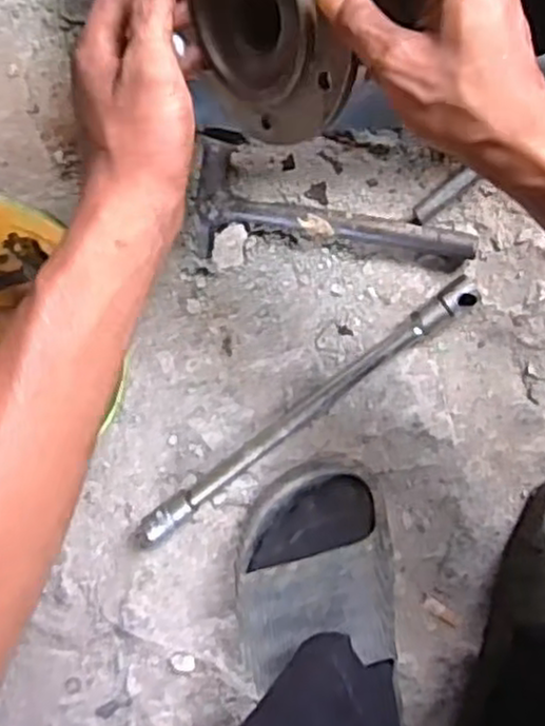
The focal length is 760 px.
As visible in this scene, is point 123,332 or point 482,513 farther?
point 482,513

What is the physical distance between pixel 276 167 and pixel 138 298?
237mm

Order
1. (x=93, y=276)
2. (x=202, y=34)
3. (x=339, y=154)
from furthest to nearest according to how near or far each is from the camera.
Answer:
(x=339, y=154) > (x=202, y=34) > (x=93, y=276)

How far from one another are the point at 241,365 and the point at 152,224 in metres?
0.227

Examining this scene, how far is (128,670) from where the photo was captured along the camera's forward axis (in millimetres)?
617

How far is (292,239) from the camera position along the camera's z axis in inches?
22.36

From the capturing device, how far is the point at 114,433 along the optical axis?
599mm

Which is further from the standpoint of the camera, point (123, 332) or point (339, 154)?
point (339, 154)

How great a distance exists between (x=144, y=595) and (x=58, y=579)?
6.7 cm

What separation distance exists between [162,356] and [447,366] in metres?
0.215

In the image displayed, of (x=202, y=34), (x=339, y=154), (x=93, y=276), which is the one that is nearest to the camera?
(x=93, y=276)

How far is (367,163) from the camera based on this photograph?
1.816 feet

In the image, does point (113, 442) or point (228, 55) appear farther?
point (113, 442)

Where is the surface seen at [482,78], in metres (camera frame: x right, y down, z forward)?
(0.090, -0.122, 0.313)

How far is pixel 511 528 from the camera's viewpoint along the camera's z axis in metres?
0.570

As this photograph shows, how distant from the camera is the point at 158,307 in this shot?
0.582m

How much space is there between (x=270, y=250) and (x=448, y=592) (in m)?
0.297

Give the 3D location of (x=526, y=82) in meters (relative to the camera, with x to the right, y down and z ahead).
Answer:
(0.111, -0.123, 0.318)

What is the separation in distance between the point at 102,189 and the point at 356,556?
1.002 ft

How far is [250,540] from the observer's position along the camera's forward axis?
1.822 ft

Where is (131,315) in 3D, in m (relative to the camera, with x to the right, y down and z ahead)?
(-0.065, -0.023, 0.365)

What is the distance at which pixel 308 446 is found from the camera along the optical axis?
22.74 inches

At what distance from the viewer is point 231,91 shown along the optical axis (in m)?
0.445
